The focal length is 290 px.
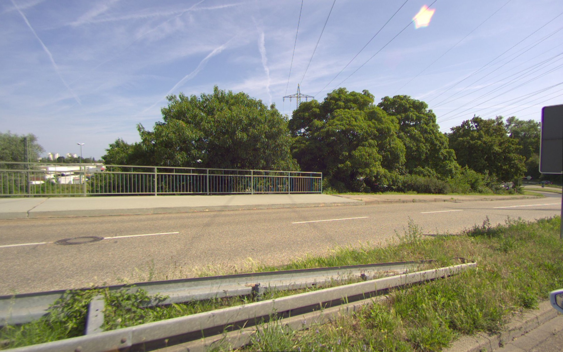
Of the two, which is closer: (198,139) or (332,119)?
(198,139)

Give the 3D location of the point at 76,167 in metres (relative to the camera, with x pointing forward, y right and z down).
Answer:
(10.88, -7.79, -0.38)

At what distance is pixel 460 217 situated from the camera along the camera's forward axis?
10682 mm

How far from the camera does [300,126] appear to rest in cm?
3101

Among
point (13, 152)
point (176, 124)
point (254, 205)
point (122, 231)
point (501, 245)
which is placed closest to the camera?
point (501, 245)

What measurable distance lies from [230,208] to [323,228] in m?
4.32

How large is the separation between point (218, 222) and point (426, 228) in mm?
5937

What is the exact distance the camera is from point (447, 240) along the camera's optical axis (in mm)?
5565

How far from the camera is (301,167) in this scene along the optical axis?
29397 mm

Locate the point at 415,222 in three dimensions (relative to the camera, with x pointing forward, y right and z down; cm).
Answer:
(912, 417, 135)

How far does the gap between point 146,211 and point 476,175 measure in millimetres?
37634

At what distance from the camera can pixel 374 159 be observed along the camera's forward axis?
927 inches

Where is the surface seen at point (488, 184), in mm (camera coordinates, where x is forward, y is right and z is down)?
(36970, 26304, 738)

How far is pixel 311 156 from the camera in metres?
24.9

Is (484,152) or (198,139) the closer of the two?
(198,139)

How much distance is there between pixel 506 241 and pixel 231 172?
38.3 ft

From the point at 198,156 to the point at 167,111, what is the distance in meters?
2.94

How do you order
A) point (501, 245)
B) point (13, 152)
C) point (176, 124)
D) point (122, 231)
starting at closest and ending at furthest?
point (501, 245) → point (122, 231) → point (176, 124) → point (13, 152)

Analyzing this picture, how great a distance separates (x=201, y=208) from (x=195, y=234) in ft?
12.2

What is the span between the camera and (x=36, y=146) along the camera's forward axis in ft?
203

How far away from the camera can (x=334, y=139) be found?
24199 mm

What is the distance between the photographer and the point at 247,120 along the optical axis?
13941 millimetres

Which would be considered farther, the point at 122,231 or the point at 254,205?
the point at 254,205
